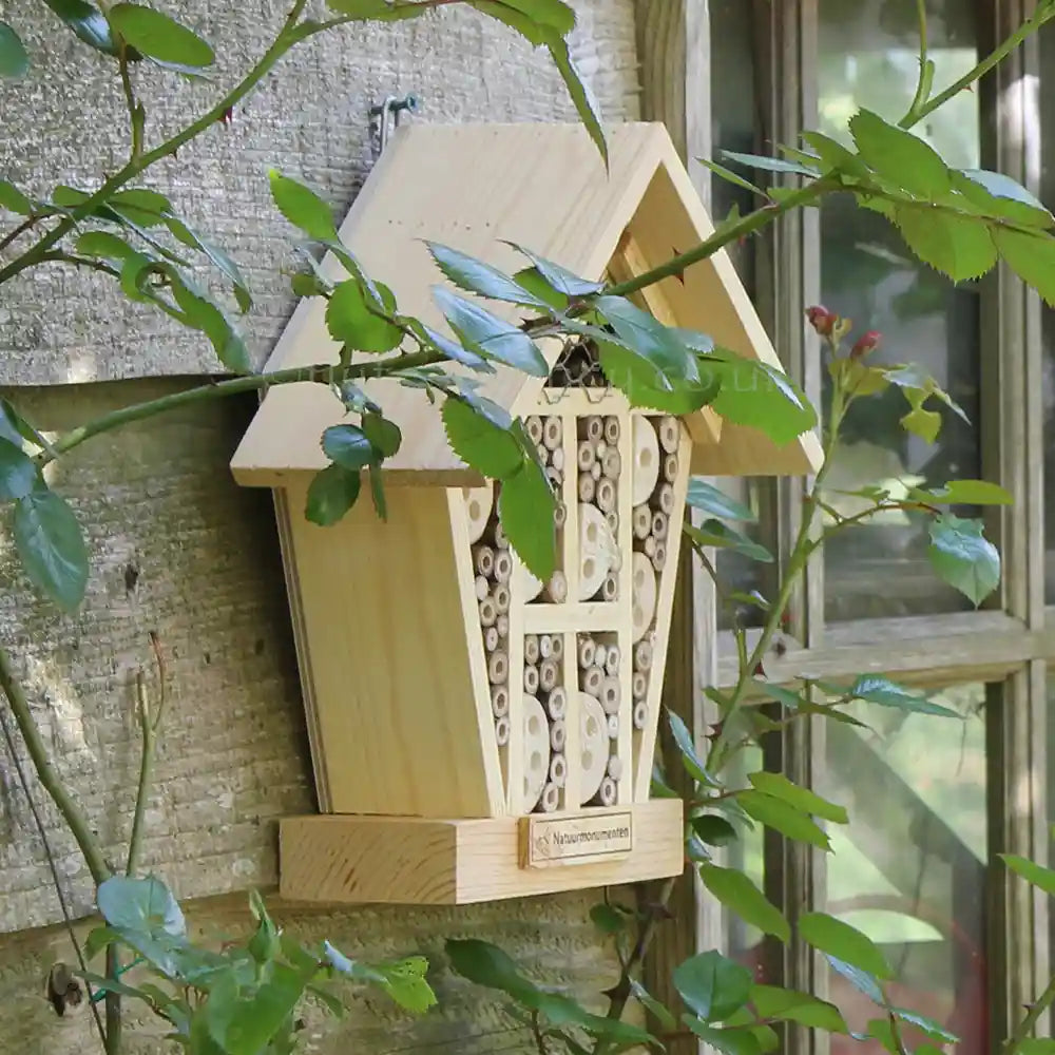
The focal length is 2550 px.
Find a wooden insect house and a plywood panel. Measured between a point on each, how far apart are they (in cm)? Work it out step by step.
Wooden insect house: pixel (438, 589), depth ≈ 97.1 cm
Plywood panel: pixel (390, 662), depth ≈ 99.2 cm
Offset in the image plane ≈ 3.5 cm
Depth offset = 99.2 - 97.1 = 2.1 cm
Distance = √(offset in the image plane² + depth offset²) = √(3.5² + 2.1²) = 4.1 cm
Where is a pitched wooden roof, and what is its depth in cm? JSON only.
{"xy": [557, 229], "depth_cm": 99.5}
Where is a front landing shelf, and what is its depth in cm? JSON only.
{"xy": [478, 856], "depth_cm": 97.9}
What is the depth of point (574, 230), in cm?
99.2
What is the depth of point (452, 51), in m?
1.093
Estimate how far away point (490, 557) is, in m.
0.989
